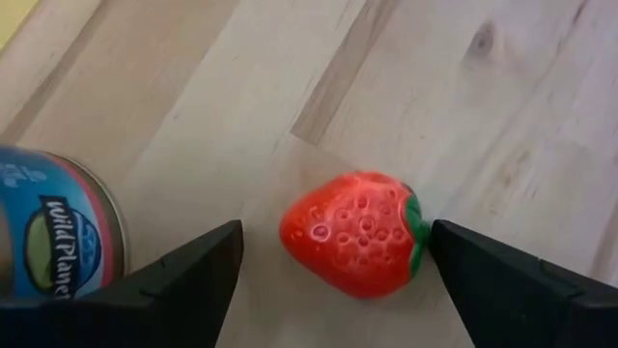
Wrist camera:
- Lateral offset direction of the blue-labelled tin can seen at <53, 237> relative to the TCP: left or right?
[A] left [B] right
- A
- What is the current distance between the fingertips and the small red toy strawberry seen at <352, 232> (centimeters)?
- 1.8 cm.
